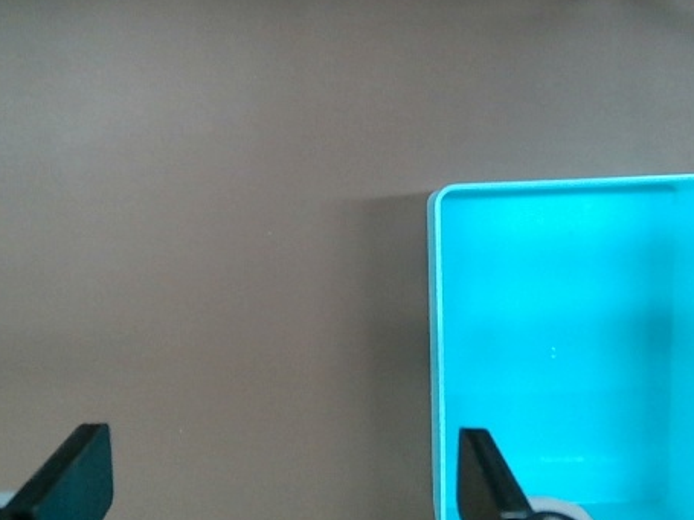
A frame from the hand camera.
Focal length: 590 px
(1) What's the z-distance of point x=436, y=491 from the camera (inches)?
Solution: 20 inches
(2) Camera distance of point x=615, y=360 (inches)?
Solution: 22 inches
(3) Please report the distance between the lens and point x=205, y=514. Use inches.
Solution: 22 inches
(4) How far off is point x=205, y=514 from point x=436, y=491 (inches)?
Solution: 9 inches
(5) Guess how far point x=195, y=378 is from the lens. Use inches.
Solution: 21 inches
